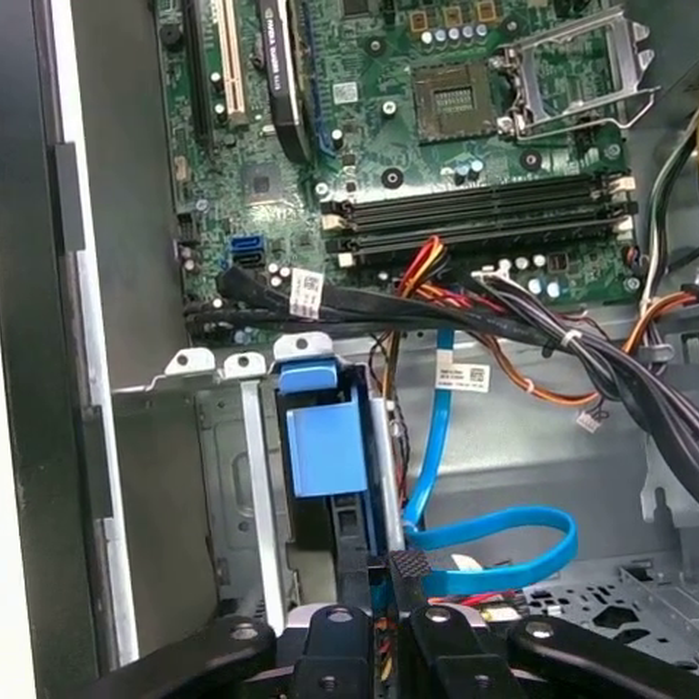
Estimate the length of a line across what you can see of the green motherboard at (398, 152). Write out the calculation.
Actual size ≈ 24.7 cm
Edge pixels: (171, 152), (625, 152)
Apparent size = 625 - 171 = 454 px
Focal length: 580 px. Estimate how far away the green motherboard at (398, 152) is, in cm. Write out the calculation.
Distance = focal length · actual size / apparent size = 580 · 24.7 / 454 = 31.6 cm
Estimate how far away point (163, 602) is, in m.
0.234
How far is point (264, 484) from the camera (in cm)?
17.4
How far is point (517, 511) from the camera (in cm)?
19.5
